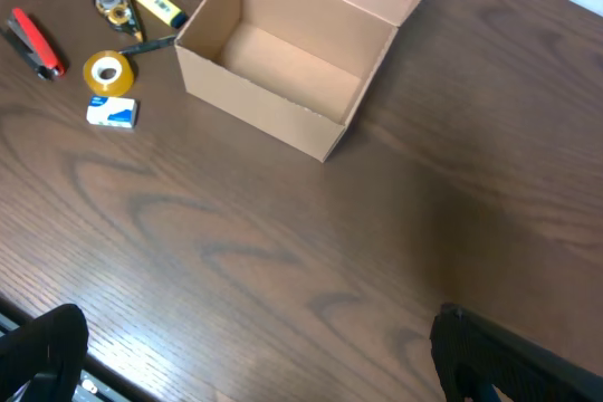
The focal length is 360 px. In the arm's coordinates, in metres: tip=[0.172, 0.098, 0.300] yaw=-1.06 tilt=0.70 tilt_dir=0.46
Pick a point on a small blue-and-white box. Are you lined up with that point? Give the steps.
Small blue-and-white box: at (112, 111)
Spot straight below the gripper: (241, 308)
Gap right in the picture ≈ -0.157 m
Gap up in the picture ≈ 0.222 m
Picture right, in the arm's axes = (cos(yaw), sin(yaw)) = (cos(-1.06), sin(-1.06)) = (0.489, -0.872)
Picture up, in the arm's axes = (-sin(yaw), cos(yaw)) = (0.872, 0.489)
Move = gap right × picture right + gap up × picture up = -0.157 × (0.489, -0.872) + 0.222 × (0.872, 0.489) = (0.117, 0.245) m
New position = tip + move = (0.172, 0.098) + (0.117, 0.245) = (0.289, 0.343) m
Length of the move = √(0.117² + 0.245²) = 0.272 m
Lined up (within 0.02 m)? 0.272 ≥ 0.02, so no
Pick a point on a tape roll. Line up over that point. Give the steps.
Tape roll: at (108, 77)
Spot straight below the gripper: (241, 308)
Gap right in the picture ≈ -0.169 m
Gap up in the picture ≈ 0.271 m
Picture right, in the arm's axes = (cos(yaw), sin(yaw)) = (cos(-1.06), sin(-1.06)) = (0.489, -0.872)
Picture up, in the arm's axes = (-sin(yaw), cos(yaw)) = (0.872, 0.489)
Move = gap right × picture right + gap up × picture up = -0.169 × (0.489, -0.872) + 0.271 × (0.872, 0.489) = (0.154, 0.280) m
New position = tip + move = (0.172, 0.098) + (0.154, 0.280) = (0.326, 0.378) m
Length of the move = √(0.154² + 0.280²) = 0.320 m
Lined up already (within 0.02 m)? 0.320 ≥ 0.02, so no
